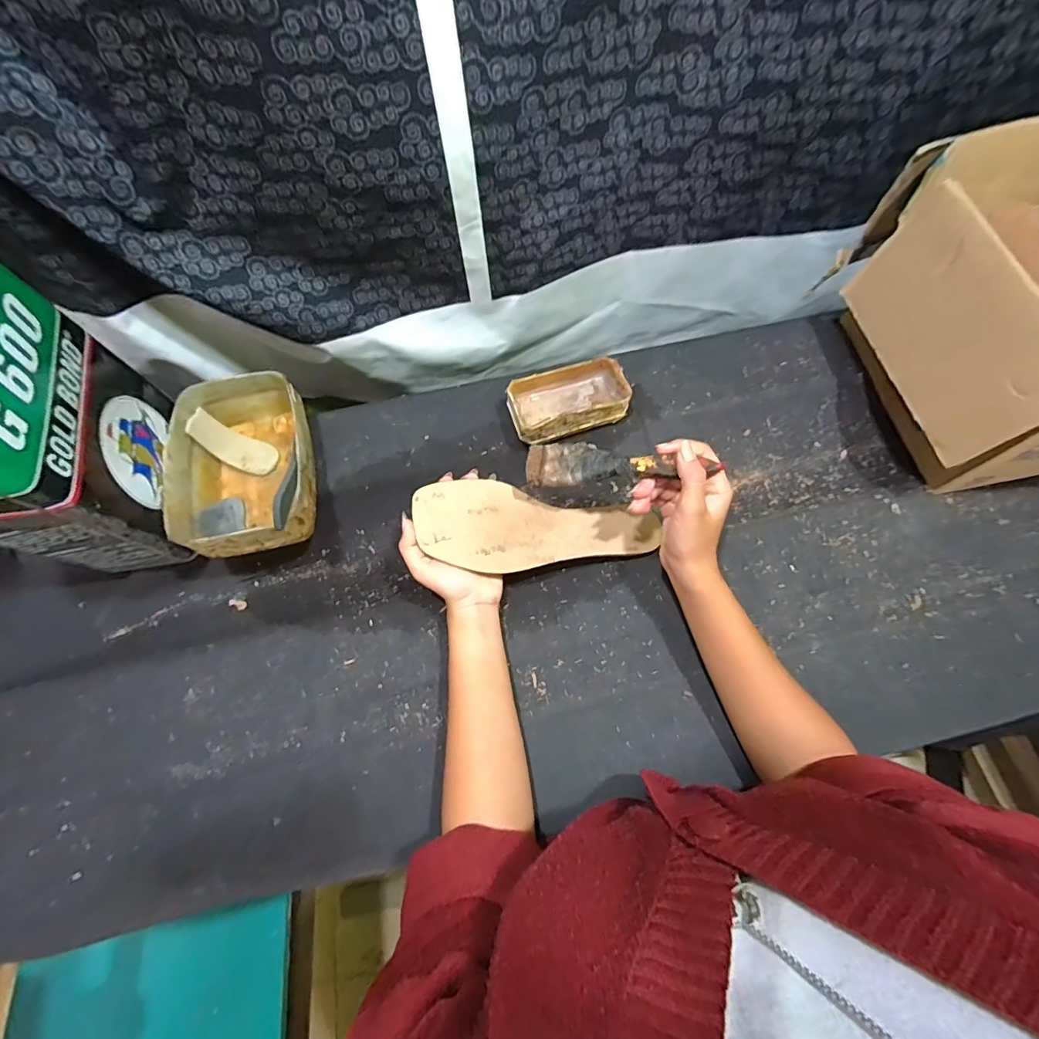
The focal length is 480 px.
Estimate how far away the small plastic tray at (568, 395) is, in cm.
52.1
